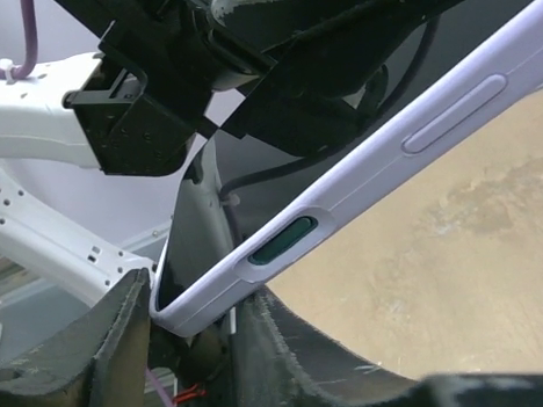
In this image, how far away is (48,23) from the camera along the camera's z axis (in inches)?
23.26

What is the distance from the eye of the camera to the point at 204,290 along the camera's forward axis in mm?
120

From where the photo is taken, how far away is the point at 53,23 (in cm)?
59.1

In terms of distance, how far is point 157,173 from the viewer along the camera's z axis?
29.5 centimetres

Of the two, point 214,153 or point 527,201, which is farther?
point 527,201

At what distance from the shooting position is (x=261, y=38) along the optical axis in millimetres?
148

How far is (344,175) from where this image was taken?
0.096 metres

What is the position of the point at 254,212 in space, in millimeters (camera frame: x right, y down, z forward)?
(-4, 2, 118)

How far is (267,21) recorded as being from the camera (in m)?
0.138

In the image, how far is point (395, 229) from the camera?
24.13 inches

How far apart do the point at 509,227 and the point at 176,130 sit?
41.2 centimetres

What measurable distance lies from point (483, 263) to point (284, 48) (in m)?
0.449

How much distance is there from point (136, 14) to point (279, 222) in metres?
0.165

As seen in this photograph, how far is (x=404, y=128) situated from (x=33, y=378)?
0.070 metres

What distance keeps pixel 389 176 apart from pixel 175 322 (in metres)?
0.068

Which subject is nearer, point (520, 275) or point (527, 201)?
point (520, 275)

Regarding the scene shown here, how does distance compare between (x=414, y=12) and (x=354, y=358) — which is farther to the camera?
(x=414, y=12)

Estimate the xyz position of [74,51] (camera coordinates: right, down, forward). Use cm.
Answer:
(-24.9, -19.3, 61.3)

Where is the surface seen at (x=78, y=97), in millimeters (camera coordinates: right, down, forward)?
(-110, -61, 277)

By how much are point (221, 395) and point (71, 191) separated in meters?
0.408

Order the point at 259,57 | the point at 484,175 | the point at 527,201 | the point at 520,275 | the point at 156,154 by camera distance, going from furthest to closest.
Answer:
the point at 484,175
the point at 527,201
the point at 520,275
the point at 156,154
the point at 259,57

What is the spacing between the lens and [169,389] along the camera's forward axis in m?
0.575

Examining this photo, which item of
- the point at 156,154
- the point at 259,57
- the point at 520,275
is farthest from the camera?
the point at 520,275
